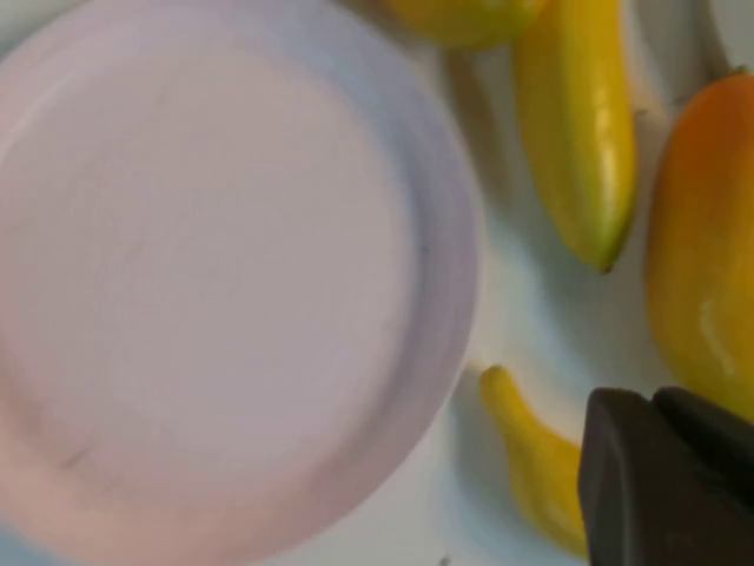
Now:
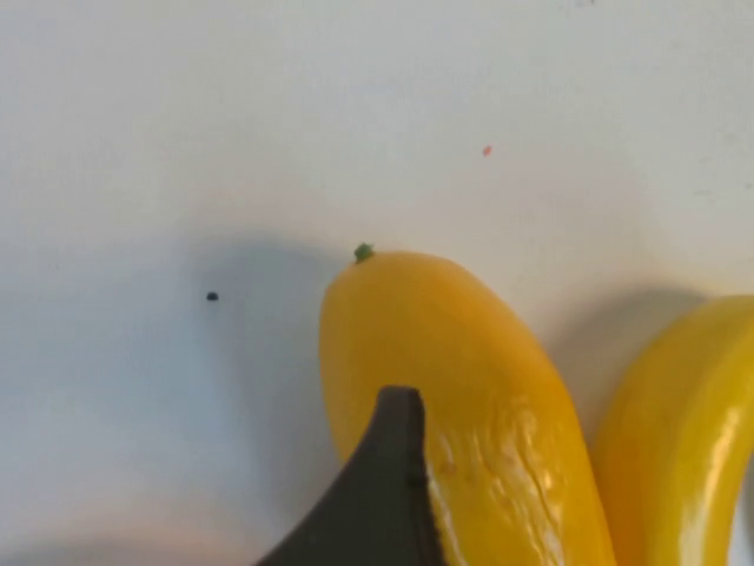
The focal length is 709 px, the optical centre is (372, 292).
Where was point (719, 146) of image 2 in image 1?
out of view
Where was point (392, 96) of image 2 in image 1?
out of view
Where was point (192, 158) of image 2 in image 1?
out of view
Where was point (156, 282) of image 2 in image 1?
out of view
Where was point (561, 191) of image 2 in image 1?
out of view
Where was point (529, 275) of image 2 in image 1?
out of view
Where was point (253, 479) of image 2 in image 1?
out of view
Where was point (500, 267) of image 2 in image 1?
out of view
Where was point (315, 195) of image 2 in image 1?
out of view
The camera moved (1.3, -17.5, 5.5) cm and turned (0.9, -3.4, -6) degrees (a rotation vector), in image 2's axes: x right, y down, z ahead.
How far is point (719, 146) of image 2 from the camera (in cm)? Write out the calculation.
In image 1: out of view, so can't triangulate
Depth by eye: about 23.8 cm
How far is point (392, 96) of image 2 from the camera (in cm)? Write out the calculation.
In image 1: out of view, so can't triangulate
Depth by eye: about 22.8 cm
